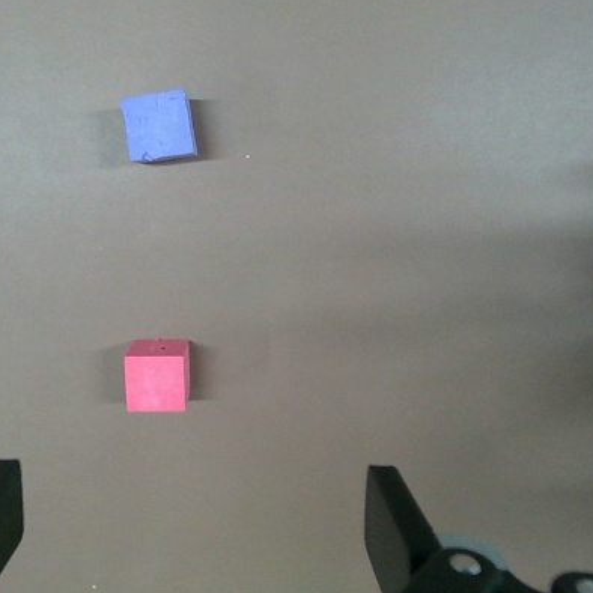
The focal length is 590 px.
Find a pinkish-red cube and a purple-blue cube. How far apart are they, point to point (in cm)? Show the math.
Pinkish-red cube: pixel (155, 361), depth ≈ 59.4 cm
Purple-blue cube: pixel (158, 116), depth ≈ 54.3 cm
Offset in the image plane ≈ 23.6 cm
Depth offset = 59.4 - 54.3 = 5.1 cm
Distance = sqrt(offset in the image plane^2 + depth offset^2) = sqrt(23.6^2 + 5.1^2) = 24.1 cm
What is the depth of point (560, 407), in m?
0.649
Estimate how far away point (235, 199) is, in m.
0.613
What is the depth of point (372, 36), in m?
0.585
